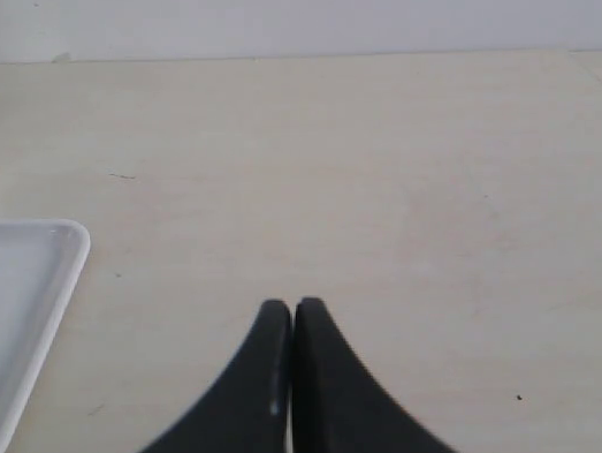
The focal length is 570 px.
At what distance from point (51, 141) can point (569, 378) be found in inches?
16.99

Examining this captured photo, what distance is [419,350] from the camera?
1.033 feet

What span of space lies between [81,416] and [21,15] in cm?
47.8

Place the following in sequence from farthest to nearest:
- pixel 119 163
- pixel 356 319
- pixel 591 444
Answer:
1. pixel 119 163
2. pixel 356 319
3. pixel 591 444

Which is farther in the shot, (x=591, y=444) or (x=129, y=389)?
(x=129, y=389)

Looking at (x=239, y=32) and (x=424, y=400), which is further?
(x=239, y=32)

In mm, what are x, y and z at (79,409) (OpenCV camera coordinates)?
(-110, 91, 291)

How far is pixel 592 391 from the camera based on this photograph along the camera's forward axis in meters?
0.296

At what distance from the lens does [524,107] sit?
1.738ft

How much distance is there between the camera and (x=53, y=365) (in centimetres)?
31.1

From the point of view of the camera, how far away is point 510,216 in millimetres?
404

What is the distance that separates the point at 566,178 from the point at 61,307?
1.211 feet

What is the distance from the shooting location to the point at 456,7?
0.595 meters

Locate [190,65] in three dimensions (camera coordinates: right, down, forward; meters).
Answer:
(-0.122, -0.178, 0.615)

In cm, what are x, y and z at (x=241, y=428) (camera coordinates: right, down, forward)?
(-0.7, 2.5, 7.3)

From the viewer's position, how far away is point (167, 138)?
1.619ft

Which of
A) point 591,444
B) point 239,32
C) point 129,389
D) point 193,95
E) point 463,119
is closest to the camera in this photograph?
point 591,444

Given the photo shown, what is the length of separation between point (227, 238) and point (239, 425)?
319 millimetres

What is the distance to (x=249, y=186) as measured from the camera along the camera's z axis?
43.7 centimetres

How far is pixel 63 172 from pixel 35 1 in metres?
0.245

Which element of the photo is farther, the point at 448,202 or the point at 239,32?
the point at 239,32

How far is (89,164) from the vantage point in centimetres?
46.4

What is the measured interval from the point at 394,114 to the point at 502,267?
209 mm
